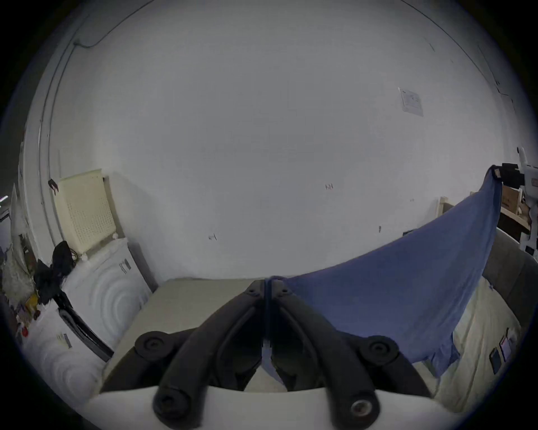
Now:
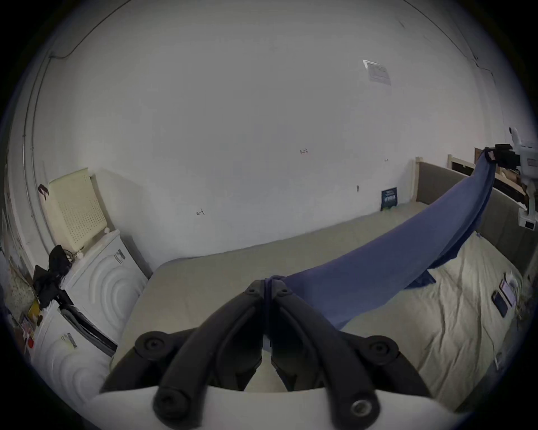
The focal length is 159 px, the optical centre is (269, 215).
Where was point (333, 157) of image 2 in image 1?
[359, 195]
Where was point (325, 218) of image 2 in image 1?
[342, 256]
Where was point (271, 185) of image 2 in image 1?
[291, 220]
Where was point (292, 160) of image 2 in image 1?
[316, 195]
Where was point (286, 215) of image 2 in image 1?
[302, 250]
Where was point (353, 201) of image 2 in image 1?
[373, 241]
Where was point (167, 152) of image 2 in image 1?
[184, 170]
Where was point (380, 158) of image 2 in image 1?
[407, 197]
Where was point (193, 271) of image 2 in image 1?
[199, 294]
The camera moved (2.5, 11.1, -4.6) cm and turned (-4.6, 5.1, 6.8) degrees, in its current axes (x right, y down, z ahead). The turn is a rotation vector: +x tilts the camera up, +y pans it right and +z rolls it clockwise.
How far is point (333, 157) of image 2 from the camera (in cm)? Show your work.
Same point in image 1: (359, 195)
Lens distortion: too large to triangulate
Estimated depth: about 81.5 cm
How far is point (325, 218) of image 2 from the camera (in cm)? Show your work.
Same point in image 1: (342, 256)
Lens distortion: too large to triangulate
Estimated depth: about 96.1 cm
